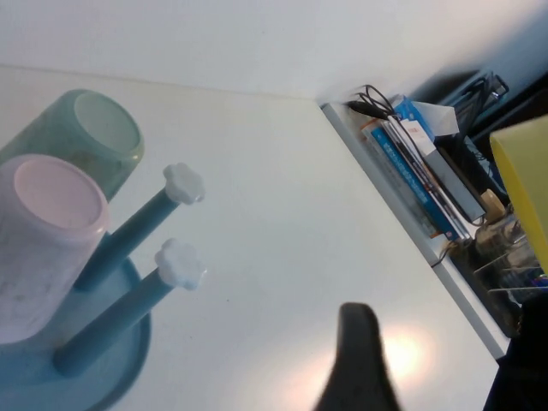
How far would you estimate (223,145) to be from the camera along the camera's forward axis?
2.365 feet

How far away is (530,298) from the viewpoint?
1.107 m

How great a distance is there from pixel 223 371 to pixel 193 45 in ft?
1.356

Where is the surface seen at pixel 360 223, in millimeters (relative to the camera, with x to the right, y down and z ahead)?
(149, 20, 852)

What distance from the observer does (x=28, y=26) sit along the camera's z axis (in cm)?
50.8

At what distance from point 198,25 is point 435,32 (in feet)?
1.977

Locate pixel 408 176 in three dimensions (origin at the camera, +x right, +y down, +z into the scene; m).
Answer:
(0.269, -0.069, 1.010)

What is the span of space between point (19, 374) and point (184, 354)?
13.9 cm

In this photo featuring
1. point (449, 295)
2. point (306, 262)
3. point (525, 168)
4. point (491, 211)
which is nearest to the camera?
point (525, 168)

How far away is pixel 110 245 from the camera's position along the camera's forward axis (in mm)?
417

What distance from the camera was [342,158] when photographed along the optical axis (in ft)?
3.190

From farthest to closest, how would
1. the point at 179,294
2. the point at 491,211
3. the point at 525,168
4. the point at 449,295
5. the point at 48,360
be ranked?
1. the point at 491,211
2. the point at 449,295
3. the point at 179,294
4. the point at 48,360
5. the point at 525,168

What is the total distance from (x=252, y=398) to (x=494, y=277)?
0.780 m

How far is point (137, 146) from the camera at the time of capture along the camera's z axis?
0.358 m

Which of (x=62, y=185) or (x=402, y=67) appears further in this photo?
(x=402, y=67)

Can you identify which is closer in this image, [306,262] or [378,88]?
[306,262]

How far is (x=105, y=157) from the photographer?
0.330m

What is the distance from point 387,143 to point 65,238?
849 mm

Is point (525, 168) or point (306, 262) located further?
point (306, 262)

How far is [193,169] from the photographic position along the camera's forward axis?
25.09 inches

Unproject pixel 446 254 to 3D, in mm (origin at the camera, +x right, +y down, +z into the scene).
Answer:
(341, 83, 1007)

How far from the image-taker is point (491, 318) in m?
0.972

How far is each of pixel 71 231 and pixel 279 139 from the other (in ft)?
1.988
